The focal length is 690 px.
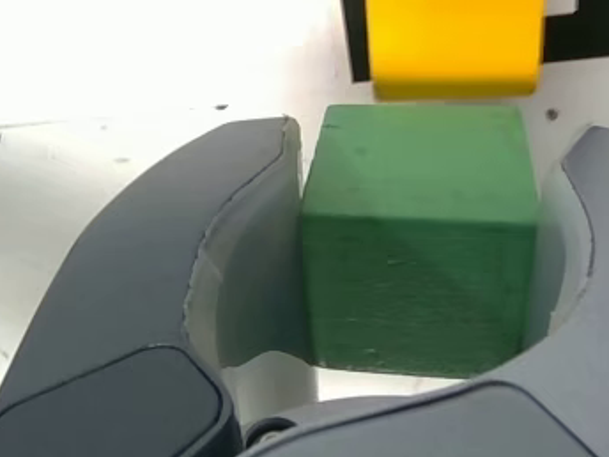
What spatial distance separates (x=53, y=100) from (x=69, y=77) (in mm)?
14

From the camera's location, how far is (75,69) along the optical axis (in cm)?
26.5

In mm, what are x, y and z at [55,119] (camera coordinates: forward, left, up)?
(280, 102, 45)

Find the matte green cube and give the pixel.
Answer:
(418, 238)

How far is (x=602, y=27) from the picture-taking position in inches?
9.26

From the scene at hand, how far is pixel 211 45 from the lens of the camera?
0.253 meters

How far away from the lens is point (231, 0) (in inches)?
9.51

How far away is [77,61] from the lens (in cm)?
26.2

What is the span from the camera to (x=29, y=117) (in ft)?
0.922

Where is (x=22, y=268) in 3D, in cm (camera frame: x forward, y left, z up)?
(33.6, 13.7, -1.9)

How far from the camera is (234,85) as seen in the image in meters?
0.263

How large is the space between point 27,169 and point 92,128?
0.133 ft

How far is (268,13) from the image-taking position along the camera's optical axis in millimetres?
243

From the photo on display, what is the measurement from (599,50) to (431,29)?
11.6 cm

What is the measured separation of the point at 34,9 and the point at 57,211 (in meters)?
0.096
